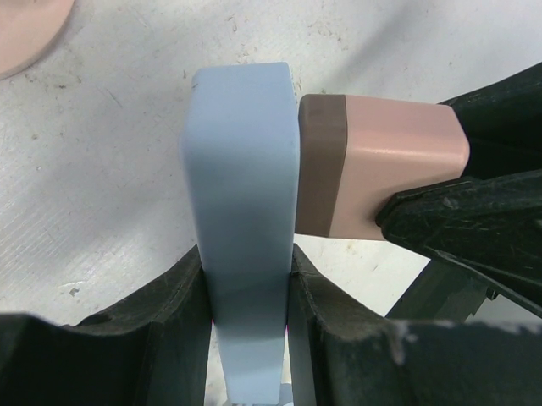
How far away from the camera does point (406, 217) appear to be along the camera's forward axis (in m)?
0.097

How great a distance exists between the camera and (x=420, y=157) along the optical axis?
0.094 meters

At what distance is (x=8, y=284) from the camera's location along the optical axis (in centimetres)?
16.1

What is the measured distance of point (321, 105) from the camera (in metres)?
0.099

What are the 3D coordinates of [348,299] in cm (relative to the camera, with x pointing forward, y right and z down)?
(9.0, 1.9, 2.4)

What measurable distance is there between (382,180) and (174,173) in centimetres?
12.3

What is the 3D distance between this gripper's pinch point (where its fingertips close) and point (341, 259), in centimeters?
14.8

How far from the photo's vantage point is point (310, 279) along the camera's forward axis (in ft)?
0.335

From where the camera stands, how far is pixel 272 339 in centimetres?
13.9

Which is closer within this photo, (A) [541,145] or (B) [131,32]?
(A) [541,145]

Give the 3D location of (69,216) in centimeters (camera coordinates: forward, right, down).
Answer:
(16.8, -9.4, 0.6)

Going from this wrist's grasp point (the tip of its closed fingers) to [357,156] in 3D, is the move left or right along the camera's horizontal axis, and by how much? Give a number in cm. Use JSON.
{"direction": "right", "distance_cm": 3.0}

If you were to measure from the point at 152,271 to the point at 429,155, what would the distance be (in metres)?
0.156

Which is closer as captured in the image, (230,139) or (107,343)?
(107,343)

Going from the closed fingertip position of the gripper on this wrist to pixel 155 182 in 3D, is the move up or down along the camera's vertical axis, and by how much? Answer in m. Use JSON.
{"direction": "up", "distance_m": 0.029}

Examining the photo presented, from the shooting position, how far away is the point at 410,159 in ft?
0.308

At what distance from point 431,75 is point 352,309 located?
260 mm

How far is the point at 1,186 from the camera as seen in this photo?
151 mm

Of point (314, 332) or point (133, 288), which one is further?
point (133, 288)

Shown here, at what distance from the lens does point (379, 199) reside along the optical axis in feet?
0.340

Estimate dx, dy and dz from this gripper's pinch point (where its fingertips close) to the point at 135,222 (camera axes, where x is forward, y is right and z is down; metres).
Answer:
(0.038, -0.061, -0.009)

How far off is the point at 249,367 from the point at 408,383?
0.131 metres

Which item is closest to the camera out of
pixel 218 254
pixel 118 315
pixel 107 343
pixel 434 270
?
pixel 107 343

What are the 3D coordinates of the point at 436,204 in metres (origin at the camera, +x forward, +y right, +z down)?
(0.094, 0.042, 0.000)

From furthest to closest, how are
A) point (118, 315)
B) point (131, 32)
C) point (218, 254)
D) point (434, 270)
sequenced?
point (434, 270) → point (131, 32) → point (218, 254) → point (118, 315)

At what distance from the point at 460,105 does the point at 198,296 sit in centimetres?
10.0
